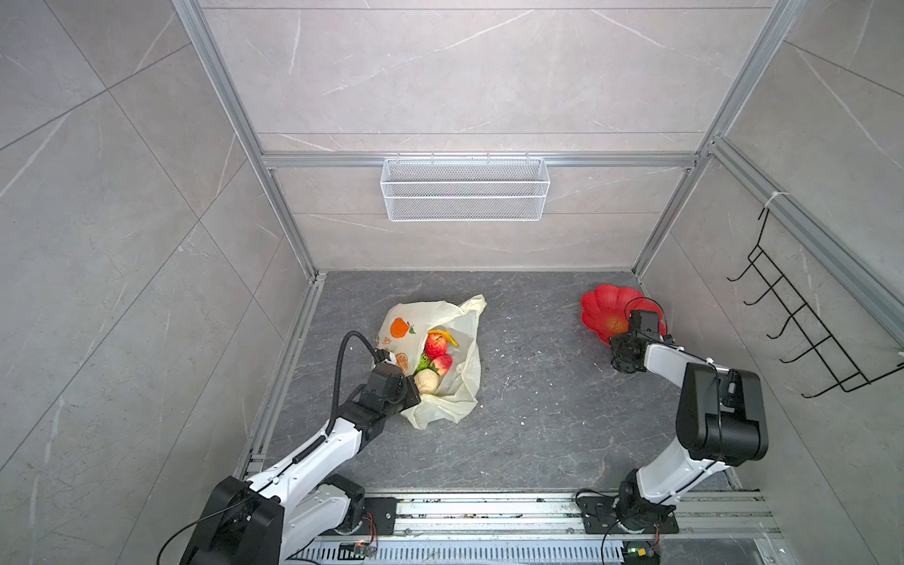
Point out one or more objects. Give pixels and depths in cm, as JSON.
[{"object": "white wire mesh basket", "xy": [413, 192], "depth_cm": 90.0}]
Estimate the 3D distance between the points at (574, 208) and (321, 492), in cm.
98.7
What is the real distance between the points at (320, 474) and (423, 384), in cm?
39.6
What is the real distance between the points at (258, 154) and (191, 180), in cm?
21.9
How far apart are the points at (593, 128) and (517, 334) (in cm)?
59.9
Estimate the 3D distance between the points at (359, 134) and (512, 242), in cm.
57.5
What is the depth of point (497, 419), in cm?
89.3
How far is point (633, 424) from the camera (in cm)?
88.9
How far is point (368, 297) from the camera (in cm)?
115.3
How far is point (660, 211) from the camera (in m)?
1.082
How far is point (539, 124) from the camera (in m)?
0.873
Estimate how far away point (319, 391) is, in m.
0.945
